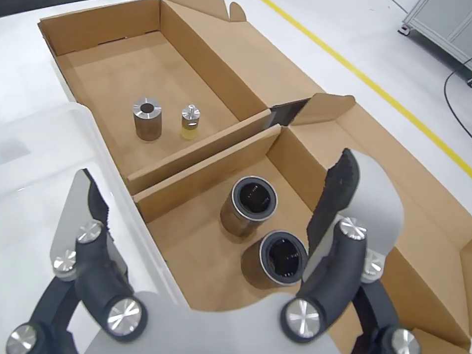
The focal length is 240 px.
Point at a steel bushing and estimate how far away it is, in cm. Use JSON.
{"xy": [147, 118], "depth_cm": 31.4}
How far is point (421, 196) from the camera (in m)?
0.407
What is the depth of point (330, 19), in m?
2.129
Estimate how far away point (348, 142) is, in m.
0.432
